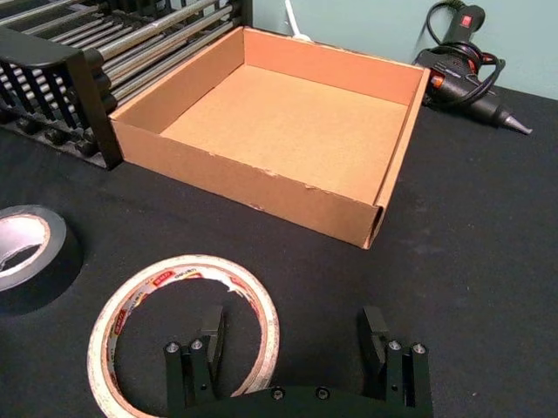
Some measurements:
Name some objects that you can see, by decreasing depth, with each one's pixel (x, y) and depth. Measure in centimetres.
1. black corded power tool: [454, 64]; 32.2 cm
2. brown cardboard box: [313, 136]; 29.8 cm
3. black metal roller rack: [65, 65]; 19.8 cm
4. gray duct tape roll: [40, 257]; 17.6 cm
5. masking tape roll: [109, 325]; 17.1 cm

